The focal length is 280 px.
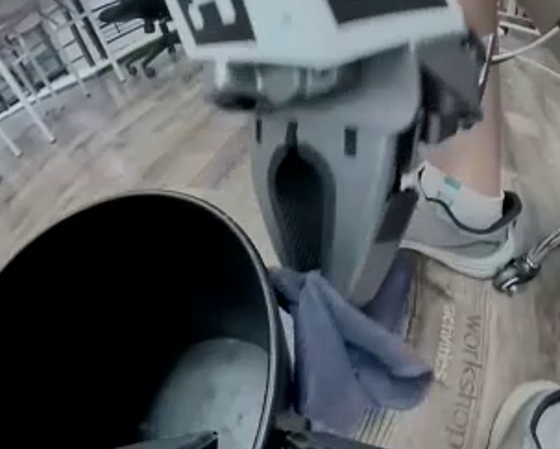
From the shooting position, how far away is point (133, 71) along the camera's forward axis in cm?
171.5

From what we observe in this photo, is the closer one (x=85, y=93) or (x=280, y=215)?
(x=280, y=215)

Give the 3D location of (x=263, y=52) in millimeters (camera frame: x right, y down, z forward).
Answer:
(-4, -50, 79)

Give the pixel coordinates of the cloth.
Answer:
(353, 348)

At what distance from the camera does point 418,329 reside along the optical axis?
0.326m

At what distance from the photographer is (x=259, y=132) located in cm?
15.8

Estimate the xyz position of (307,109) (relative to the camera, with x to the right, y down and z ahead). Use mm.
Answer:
(12, -48, 118)

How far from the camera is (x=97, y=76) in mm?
2223

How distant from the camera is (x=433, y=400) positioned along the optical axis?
261mm

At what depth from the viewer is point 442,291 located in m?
0.360

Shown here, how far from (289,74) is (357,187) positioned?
47mm

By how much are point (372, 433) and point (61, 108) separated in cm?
266.3

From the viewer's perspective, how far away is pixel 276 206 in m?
0.164

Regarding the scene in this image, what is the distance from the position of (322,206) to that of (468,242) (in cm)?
27.8

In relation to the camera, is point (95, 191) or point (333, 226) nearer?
point (333, 226)

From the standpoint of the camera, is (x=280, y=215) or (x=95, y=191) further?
(x=95, y=191)

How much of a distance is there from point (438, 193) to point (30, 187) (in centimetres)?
133.3

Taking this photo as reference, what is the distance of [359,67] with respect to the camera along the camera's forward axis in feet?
0.288
